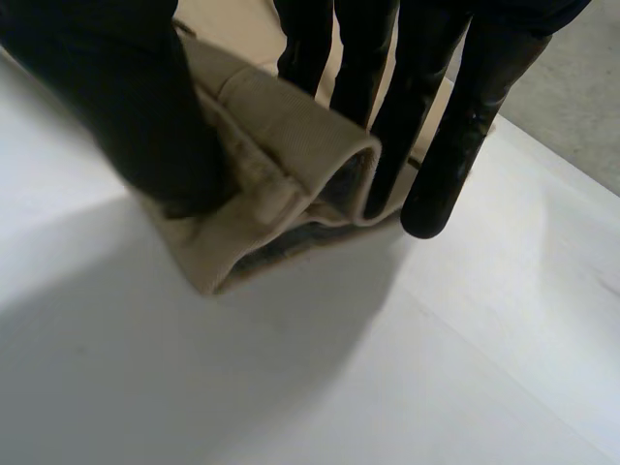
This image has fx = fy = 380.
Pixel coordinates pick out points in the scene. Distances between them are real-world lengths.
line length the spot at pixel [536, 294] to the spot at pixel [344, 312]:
0.132 metres
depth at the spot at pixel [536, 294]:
0.205 metres
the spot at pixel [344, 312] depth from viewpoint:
0.133 metres
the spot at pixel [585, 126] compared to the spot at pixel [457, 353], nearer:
The spot at pixel [457, 353]
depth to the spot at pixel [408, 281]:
0.161 metres
